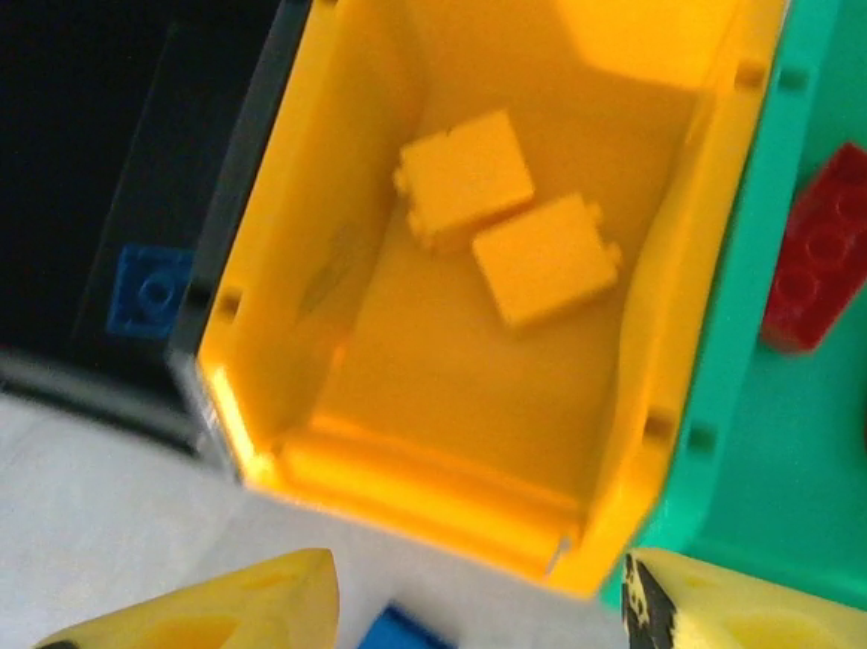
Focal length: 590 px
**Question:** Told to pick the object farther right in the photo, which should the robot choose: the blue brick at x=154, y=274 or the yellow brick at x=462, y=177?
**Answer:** the yellow brick

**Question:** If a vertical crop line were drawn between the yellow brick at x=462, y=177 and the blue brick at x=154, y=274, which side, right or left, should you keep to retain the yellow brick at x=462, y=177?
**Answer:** right

